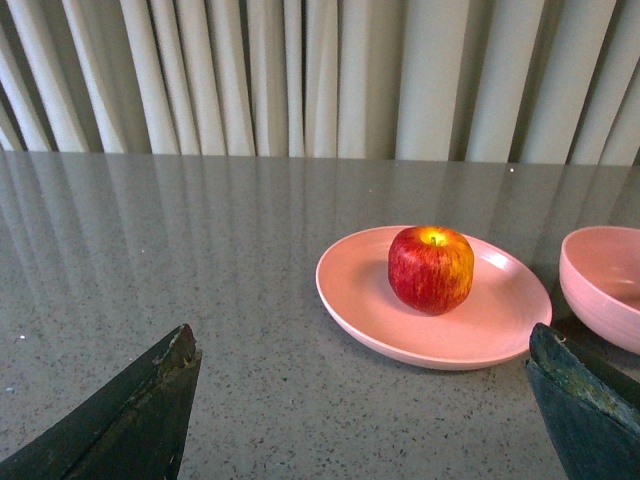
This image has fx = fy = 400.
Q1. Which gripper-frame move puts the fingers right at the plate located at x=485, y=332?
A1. 12.4 cm to the right, 14.9 cm down, 16.3 cm forward

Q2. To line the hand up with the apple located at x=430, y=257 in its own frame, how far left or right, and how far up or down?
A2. 7.6 cm to the right, 9.1 cm down

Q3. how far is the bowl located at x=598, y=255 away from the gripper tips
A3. around 36.6 cm

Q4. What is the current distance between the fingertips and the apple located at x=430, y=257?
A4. around 21.8 cm

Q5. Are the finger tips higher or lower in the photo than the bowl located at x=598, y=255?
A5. lower

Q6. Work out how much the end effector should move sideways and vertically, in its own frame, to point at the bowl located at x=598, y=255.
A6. 25.1 cm to the right, 12.2 cm down

